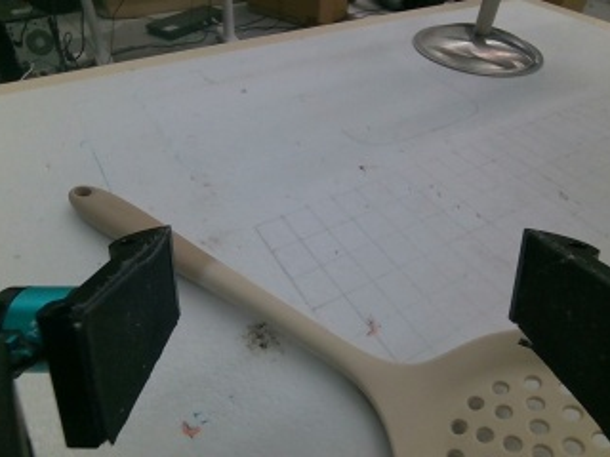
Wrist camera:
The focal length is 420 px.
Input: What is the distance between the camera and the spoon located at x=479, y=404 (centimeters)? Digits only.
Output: 17.9
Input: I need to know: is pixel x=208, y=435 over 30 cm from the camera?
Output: No.
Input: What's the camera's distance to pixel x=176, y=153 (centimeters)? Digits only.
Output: 31.7
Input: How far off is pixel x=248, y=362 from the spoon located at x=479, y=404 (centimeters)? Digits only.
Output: 10.5
